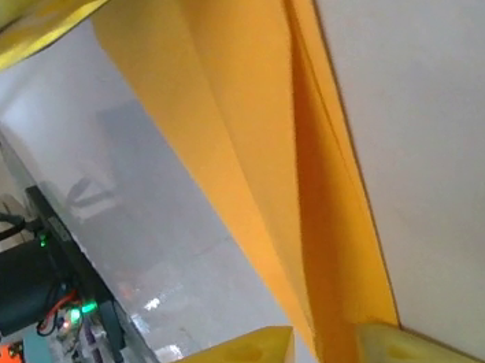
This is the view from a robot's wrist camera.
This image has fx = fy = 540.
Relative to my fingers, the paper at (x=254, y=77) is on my left.
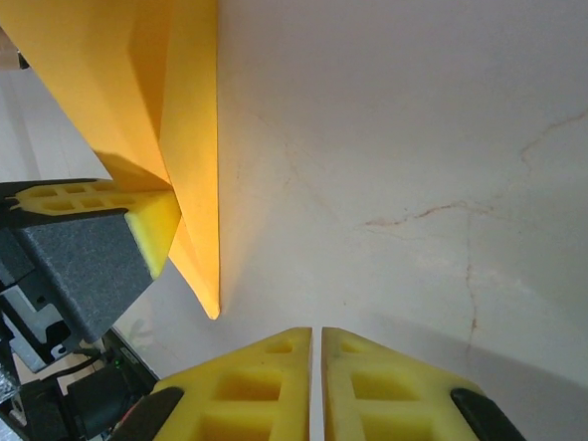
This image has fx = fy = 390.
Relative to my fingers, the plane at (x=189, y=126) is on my left.
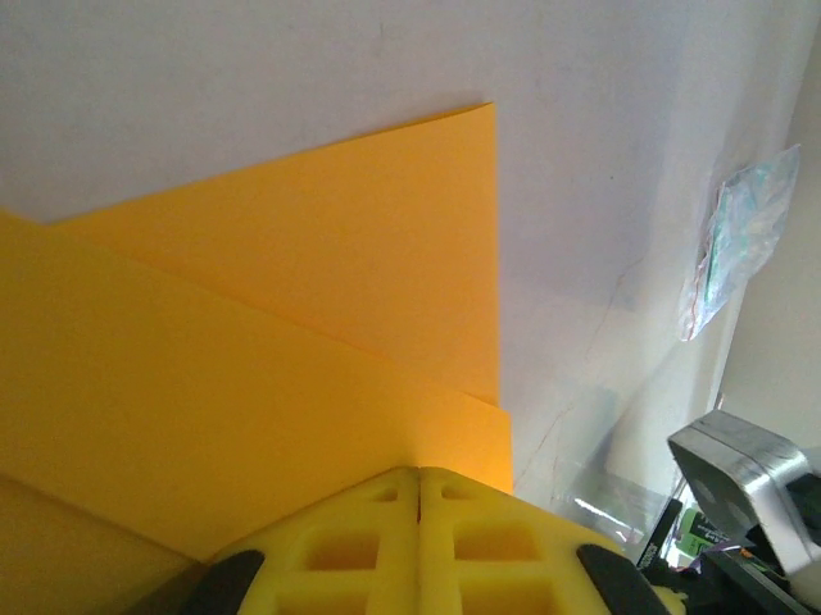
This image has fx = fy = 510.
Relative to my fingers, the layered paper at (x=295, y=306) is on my left.
